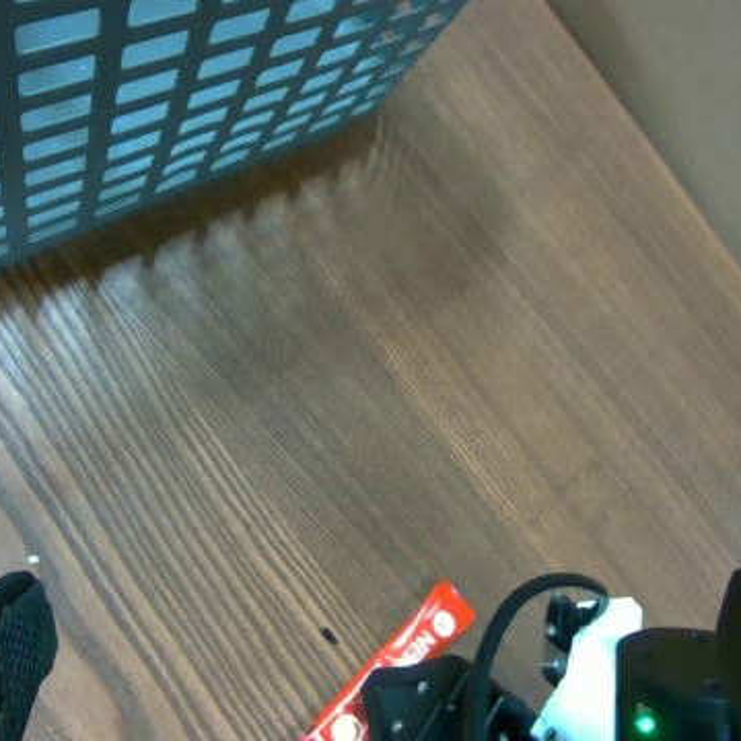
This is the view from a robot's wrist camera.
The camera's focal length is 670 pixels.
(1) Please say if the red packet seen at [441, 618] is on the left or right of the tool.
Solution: Right
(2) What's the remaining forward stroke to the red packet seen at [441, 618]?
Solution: 9.3 in
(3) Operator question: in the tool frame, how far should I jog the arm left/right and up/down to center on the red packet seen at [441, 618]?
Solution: Right 1.4 in and down 9.8 in
